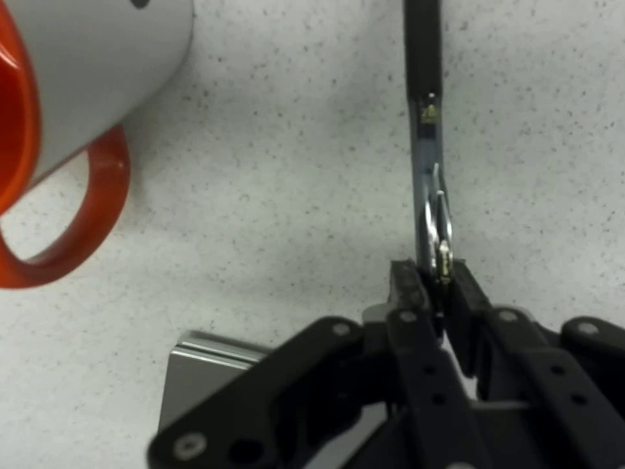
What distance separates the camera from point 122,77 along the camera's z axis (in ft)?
0.463

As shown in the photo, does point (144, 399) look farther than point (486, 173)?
Yes

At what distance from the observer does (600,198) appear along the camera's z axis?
7.61 inches

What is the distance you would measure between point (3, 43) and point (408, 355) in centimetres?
18.7

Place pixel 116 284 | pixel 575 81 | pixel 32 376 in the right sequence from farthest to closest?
pixel 32 376
pixel 116 284
pixel 575 81

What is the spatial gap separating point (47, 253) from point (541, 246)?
20.0cm

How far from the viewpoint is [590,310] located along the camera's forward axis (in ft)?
0.741

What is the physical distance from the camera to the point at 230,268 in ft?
0.770

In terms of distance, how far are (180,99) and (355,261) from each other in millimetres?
103

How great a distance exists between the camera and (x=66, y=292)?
0.839ft

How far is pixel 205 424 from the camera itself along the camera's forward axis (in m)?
0.090

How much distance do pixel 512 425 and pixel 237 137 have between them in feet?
0.489

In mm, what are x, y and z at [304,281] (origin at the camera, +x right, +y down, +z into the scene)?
(-4, 23, 234)

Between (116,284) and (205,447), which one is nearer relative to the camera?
(205,447)

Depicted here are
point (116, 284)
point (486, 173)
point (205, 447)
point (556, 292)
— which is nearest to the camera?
point (205, 447)

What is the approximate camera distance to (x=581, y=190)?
0.632 ft

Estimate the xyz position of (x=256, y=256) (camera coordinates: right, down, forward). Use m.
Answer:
(-0.026, 0.011, 0.230)

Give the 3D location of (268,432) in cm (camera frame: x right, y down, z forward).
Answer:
(-0.8, 3.7, 8.9)

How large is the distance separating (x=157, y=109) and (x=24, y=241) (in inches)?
4.09

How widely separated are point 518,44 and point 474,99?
0.023 metres

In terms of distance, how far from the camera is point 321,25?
0.170m

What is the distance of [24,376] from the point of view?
29.8cm

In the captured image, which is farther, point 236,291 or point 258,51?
point 236,291
